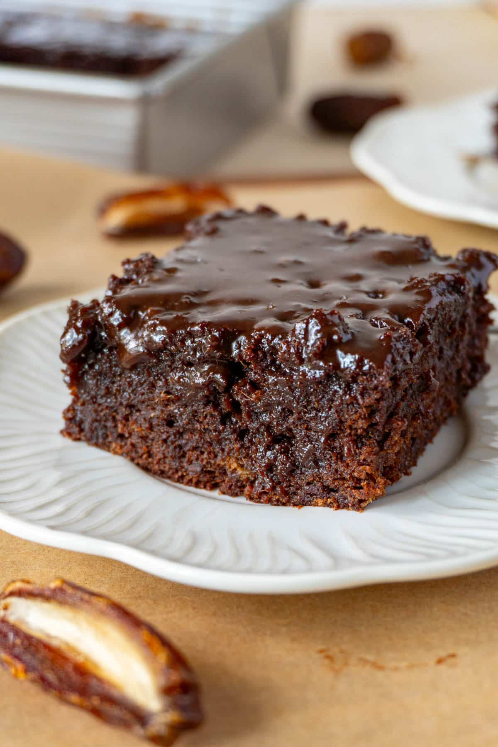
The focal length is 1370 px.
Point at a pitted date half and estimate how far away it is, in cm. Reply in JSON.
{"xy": [158, 209], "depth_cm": 40.8}
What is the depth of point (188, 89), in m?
0.474
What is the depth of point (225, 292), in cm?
29.6
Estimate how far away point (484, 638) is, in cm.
26.7
